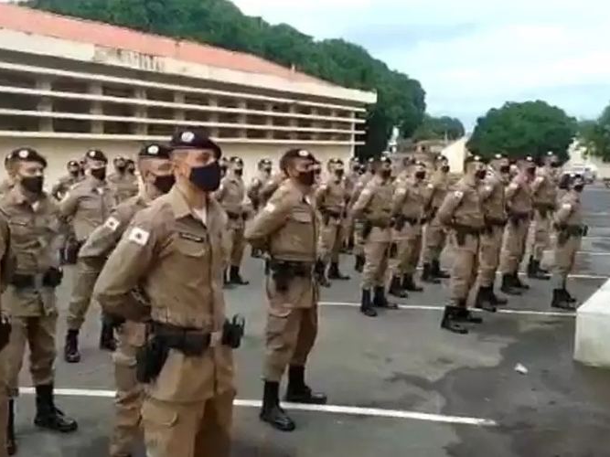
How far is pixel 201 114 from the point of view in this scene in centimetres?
2250

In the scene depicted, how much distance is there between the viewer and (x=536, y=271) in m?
13.2

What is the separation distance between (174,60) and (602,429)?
1633cm

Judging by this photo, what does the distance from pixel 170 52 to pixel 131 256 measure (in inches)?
806

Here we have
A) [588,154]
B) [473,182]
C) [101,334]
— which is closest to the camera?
[101,334]

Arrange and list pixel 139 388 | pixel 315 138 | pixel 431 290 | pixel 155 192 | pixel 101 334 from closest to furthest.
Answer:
1. pixel 139 388
2. pixel 155 192
3. pixel 101 334
4. pixel 431 290
5. pixel 315 138

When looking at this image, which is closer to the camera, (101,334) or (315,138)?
(101,334)

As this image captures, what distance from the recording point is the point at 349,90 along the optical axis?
34.2 meters

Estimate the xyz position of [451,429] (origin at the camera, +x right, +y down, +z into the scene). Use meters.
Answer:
(1.01, 1.39, 6.16)

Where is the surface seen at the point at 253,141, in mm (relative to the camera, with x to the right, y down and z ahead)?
(-1445, -2464, 25046)

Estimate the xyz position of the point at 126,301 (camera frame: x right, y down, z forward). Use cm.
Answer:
(-85, 35, 422)

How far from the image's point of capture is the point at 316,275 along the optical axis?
6.60 meters

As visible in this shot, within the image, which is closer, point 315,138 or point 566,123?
point 315,138

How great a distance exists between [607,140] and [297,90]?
31730 millimetres

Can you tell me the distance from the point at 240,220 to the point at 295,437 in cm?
736

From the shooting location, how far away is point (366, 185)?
11668 mm

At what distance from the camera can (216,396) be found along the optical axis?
13.5 ft

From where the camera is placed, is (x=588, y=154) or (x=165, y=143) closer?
(x=165, y=143)

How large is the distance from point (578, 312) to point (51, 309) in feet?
15.0

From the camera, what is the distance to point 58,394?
22.3 ft

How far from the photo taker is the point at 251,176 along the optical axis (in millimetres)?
24483

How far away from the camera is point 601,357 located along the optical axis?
7.78 metres

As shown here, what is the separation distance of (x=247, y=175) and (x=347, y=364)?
668 inches
